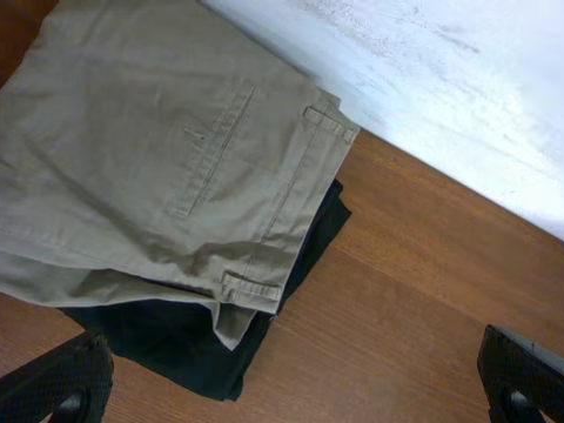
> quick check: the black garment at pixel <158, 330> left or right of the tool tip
left
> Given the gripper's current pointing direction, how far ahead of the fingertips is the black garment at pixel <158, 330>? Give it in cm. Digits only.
18.4
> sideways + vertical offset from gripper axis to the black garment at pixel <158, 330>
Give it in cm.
12.3 left and 16.8 down
